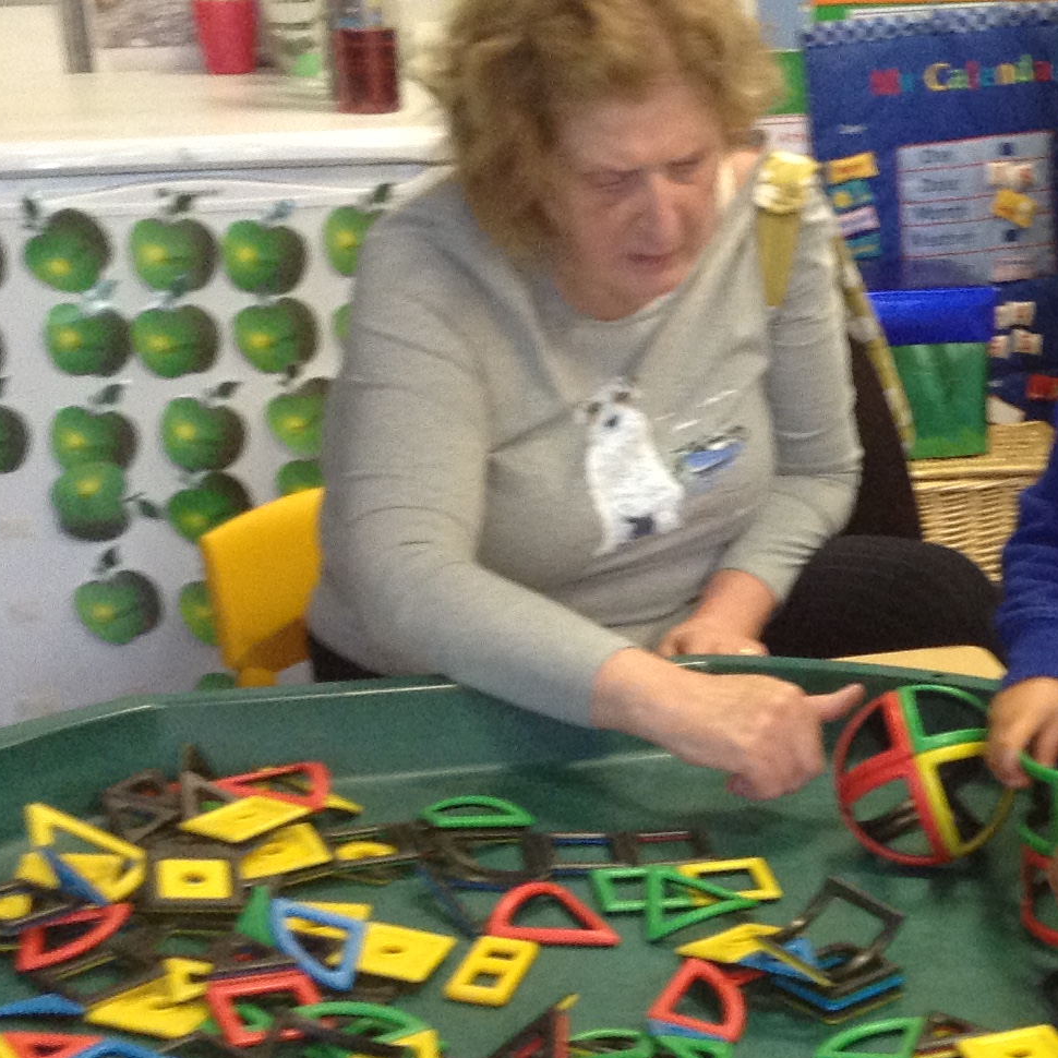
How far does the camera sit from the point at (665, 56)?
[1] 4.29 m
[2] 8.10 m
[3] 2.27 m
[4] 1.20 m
3
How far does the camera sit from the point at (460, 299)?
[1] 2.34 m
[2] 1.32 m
1
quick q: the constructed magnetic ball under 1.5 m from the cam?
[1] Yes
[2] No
2
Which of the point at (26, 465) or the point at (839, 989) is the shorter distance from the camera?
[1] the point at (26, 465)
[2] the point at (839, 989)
2
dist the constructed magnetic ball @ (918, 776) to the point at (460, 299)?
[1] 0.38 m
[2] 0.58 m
2
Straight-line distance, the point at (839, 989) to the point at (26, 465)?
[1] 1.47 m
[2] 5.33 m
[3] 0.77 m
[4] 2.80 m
1
